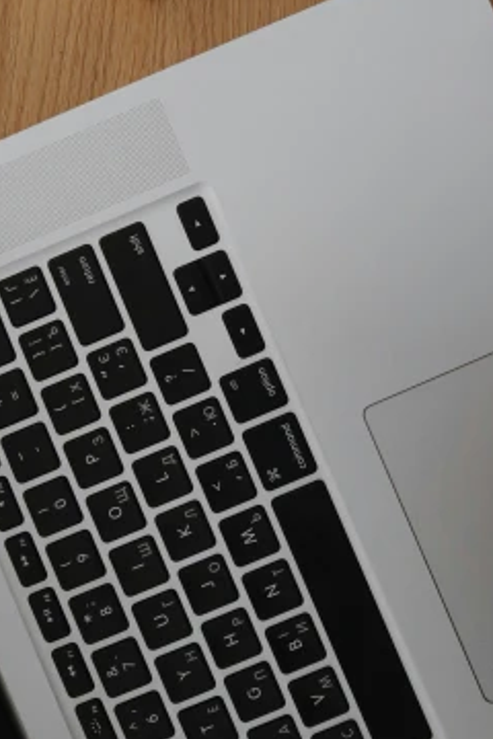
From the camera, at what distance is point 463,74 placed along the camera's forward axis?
2.12 ft

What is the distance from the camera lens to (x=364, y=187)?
652 mm

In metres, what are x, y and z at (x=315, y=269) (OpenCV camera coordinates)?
(0.03, -0.05, 0.65)

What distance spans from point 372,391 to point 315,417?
3 cm

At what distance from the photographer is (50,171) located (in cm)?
67

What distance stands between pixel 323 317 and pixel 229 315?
0.04m

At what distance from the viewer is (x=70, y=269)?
2.18ft

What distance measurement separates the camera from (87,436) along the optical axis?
2.18ft

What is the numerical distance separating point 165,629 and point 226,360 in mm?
128

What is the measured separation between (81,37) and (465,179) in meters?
0.21

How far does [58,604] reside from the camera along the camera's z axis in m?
0.67

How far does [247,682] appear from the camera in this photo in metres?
0.66

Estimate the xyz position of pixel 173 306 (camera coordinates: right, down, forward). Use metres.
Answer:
(-0.03, -0.03, 0.66)

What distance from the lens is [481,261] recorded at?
0.65 meters

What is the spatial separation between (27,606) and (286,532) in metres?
0.13

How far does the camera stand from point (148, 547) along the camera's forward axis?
664 mm

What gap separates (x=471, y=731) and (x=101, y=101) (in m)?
0.34

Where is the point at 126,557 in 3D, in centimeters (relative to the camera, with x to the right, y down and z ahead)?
(-6, 9, 67)
